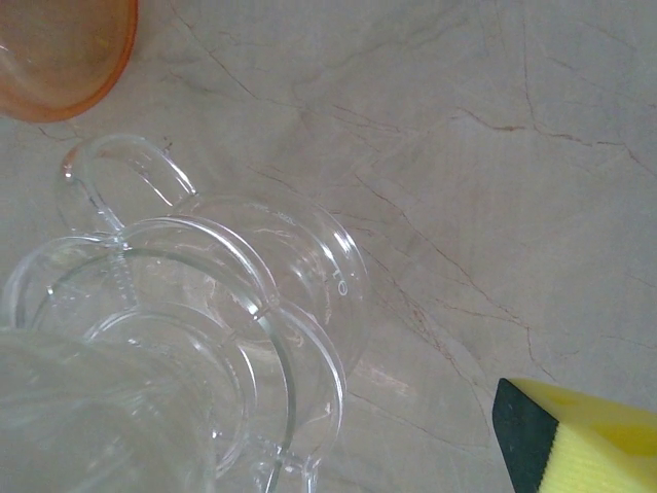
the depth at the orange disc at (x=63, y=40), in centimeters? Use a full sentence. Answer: The camera sees the orange disc at (x=63, y=40) at a depth of 19.4 centimeters.
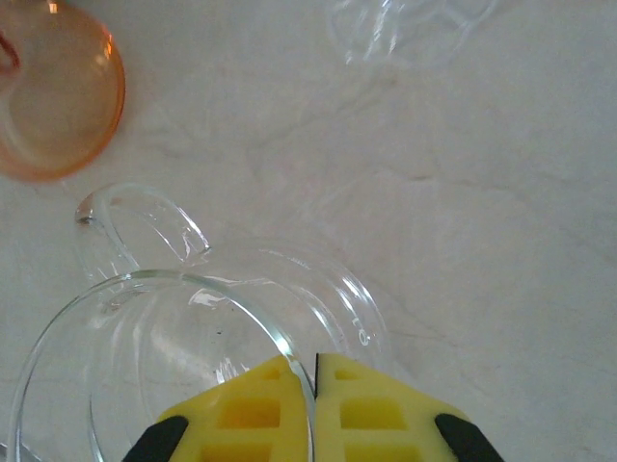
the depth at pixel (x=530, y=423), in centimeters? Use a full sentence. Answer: The camera sees pixel (x=530, y=423) at a depth of 18.9 centimeters.
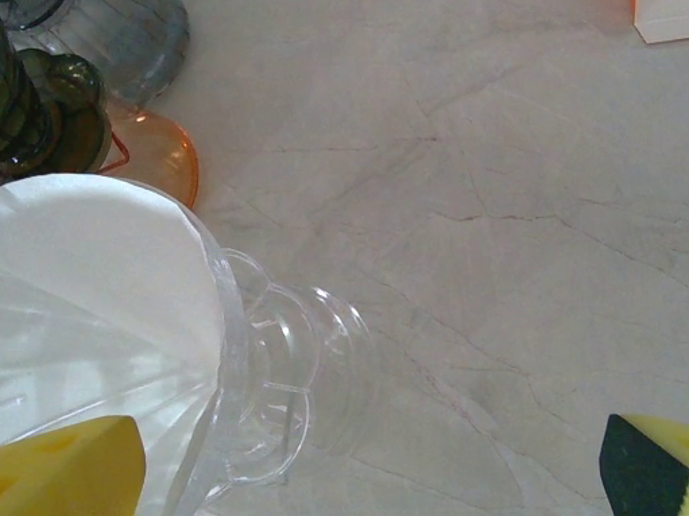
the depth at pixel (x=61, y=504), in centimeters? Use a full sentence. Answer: The camera sees pixel (x=61, y=504) at a depth of 7.3 centimeters.
